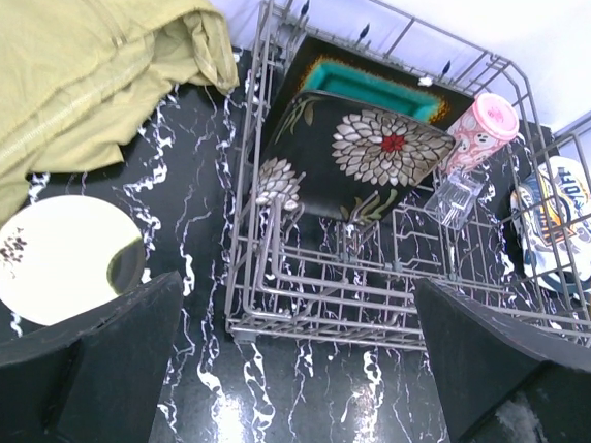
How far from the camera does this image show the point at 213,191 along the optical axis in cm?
56.2

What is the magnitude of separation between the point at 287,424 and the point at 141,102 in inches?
18.04

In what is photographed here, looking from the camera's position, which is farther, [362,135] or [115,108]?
[115,108]

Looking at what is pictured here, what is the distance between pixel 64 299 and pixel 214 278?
0.547ft

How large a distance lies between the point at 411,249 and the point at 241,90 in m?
0.373

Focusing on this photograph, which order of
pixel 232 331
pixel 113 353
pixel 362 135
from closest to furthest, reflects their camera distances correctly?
pixel 113 353 → pixel 362 135 → pixel 232 331

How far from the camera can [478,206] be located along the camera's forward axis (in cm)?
74.4

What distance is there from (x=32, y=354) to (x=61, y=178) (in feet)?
1.611

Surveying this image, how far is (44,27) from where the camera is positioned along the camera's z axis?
49.1cm

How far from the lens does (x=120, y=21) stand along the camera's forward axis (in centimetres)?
53.7

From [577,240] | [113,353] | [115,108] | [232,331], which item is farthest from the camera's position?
[577,240]

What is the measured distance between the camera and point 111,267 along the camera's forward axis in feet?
1.547

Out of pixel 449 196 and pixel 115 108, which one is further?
pixel 449 196

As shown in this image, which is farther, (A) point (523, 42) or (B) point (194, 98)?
(A) point (523, 42)

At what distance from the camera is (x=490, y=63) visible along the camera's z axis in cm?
69.8

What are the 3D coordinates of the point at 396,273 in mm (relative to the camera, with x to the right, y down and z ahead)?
(136, 70, 537)

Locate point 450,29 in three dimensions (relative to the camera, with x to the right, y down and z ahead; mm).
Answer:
(257, -317, 663)

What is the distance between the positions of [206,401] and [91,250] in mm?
219

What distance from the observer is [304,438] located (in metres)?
0.474

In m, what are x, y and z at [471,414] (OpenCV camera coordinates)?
(0.045, 0.049, 0.099)

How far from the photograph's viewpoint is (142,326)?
112 millimetres

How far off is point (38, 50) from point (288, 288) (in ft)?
1.374

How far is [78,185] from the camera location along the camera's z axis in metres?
0.501
